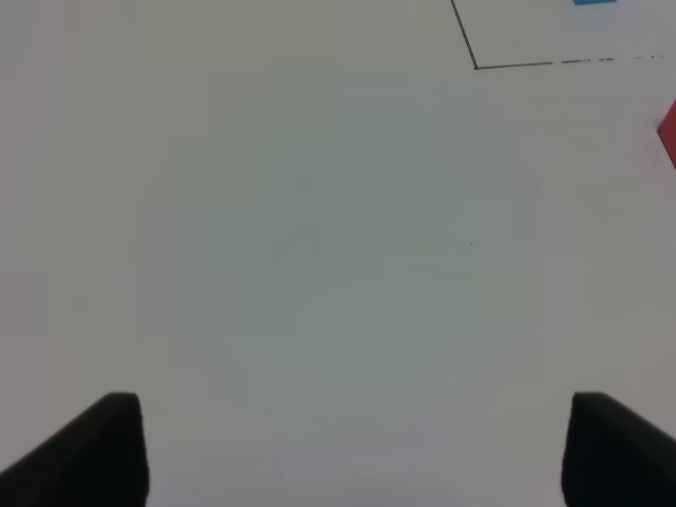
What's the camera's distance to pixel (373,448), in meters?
The depth is 0.323 meters.
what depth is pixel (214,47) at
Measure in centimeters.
Maybe 51.1 centimeters.
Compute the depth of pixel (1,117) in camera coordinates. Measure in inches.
Roughly 17.9 inches.
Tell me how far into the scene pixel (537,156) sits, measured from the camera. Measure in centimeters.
That's 45.0 centimeters.
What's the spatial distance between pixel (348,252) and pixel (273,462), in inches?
Close to 5.3 inches.
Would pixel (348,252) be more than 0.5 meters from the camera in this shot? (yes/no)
no
